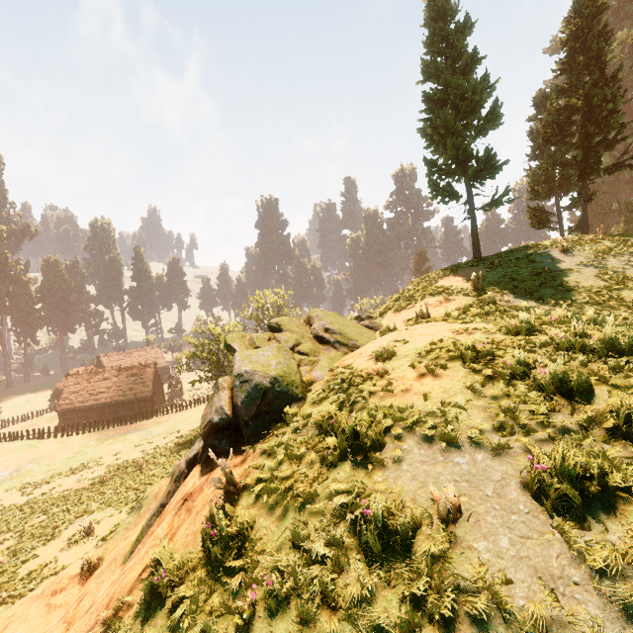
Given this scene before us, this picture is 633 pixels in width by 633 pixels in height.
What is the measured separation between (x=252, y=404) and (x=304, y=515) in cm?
277

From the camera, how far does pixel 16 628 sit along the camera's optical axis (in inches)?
355

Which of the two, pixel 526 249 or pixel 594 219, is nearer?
pixel 526 249

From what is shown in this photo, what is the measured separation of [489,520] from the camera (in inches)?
130

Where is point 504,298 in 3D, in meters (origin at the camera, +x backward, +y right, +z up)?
(-13.09, 7.79, 0.76)

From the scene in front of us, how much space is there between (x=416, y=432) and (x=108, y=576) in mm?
9687

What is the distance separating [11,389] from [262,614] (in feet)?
308

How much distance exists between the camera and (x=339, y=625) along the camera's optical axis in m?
3.05

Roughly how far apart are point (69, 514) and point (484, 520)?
910 inches

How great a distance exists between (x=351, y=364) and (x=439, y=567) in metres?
4.78

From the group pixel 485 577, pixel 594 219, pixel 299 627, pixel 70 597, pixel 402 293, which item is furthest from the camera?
pixel 594 219

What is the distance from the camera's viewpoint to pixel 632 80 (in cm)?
4638

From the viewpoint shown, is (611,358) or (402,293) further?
(402,293)

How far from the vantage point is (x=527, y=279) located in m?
14.1

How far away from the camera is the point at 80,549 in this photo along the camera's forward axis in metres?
13.1

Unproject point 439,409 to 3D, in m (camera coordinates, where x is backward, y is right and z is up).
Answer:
(-4.81, 1.87, -1.42)

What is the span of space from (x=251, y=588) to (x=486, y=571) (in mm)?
2655

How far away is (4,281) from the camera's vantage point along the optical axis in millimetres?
68688

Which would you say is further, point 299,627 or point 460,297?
point 460,297

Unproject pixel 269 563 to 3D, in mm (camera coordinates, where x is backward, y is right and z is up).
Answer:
(-3818, -567, -2977)

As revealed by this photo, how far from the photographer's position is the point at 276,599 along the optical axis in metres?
3.54

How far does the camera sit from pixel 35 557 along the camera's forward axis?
13328 mm

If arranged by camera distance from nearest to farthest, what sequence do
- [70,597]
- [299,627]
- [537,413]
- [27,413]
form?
[299,627]
[537,413]
[70,597]
[27,413]
